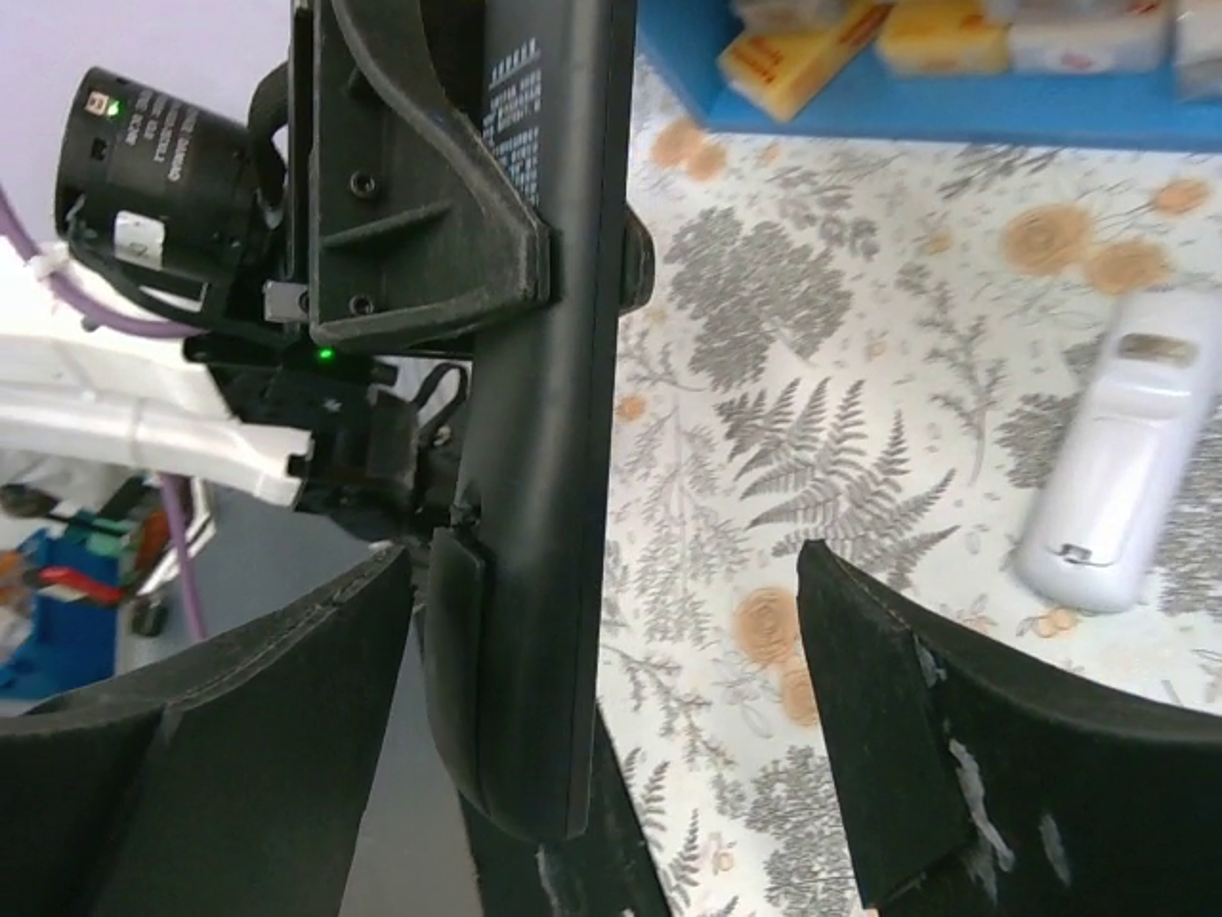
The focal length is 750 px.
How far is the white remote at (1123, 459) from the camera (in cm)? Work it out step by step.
Physical size: about 13.8 cm
Opposite edges: (1065, 605), (1190, 293)
Size in pixels = sqrt((1190 - 1065)^2 + (605 - 293)^2) = 336 px
Depth = focal length * physical size / size in pixels = 750 * 13.8 / 336 = 30.8 cm
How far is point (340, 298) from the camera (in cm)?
18.0
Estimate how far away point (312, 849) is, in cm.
9.8
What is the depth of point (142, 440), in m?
0.400
